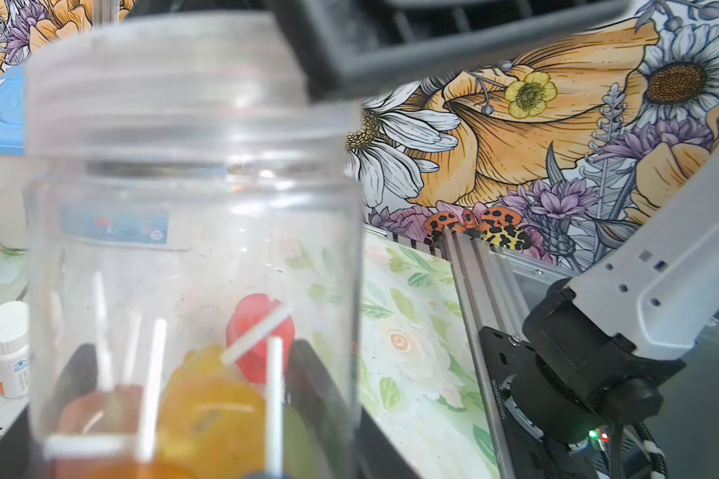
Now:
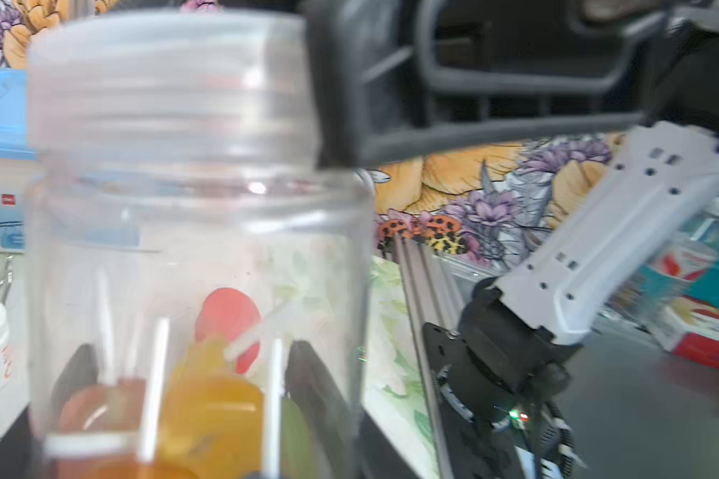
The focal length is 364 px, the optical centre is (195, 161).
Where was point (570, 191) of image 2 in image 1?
[659, 179]
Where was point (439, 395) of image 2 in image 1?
[502, 409]
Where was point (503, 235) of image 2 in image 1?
[573, 229]
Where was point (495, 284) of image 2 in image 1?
[567, 285]
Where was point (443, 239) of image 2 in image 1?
[500, 233]
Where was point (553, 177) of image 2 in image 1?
[637, 164]
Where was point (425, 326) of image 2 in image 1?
[483, 331]
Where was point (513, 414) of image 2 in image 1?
[592, 434]
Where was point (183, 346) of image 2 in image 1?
moved
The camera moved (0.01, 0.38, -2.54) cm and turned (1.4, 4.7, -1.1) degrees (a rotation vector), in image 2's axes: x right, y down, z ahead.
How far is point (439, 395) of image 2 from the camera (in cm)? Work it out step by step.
Same point in image 1: (502, 409)
Lens distortion: small, but non-square pixels can throw off triangulation
Depth: about 43.9 cm
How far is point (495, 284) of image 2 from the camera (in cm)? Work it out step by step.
Same point in image 1: (567, 285)
Lens distortion: small, but non-square pixels can throw off triangulation
Depth: about 38.0 cm
